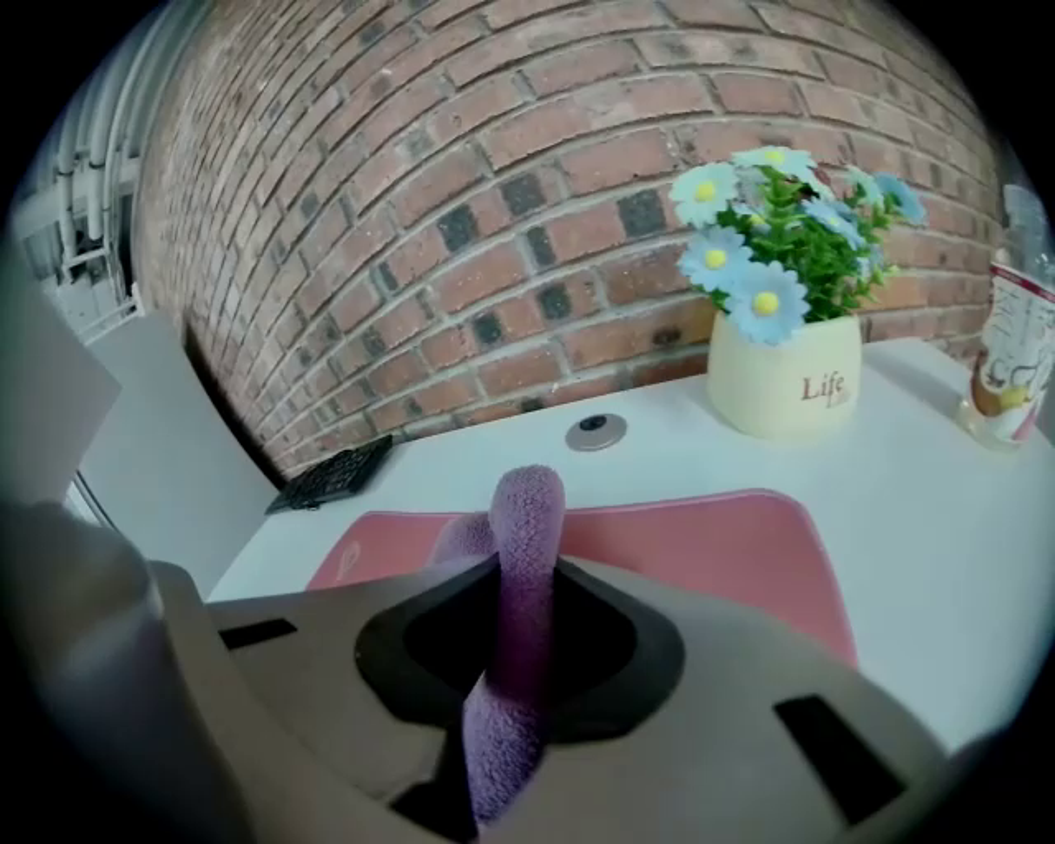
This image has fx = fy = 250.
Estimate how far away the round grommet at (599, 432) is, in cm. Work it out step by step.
True size ≈ 5.5 cm
Edge pixels: (567, 432), (625, 432)
Size in the image = 625 - 567 = 58 px
Depth = focal length · true size / size in the image = 250 · 5.5 / 58 = 23.7 cm
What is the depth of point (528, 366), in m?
0.301
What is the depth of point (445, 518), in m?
0.204
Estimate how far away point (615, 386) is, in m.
0.293
